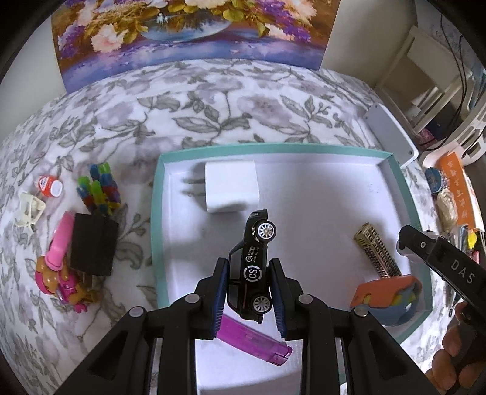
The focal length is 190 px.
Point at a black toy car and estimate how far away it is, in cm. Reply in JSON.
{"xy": [248, 294], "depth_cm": 10.2}
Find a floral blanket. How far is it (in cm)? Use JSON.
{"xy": [124, 119], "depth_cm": 18.6}
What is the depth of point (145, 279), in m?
0.136
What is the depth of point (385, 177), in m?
0.210
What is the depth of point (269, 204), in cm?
17.1
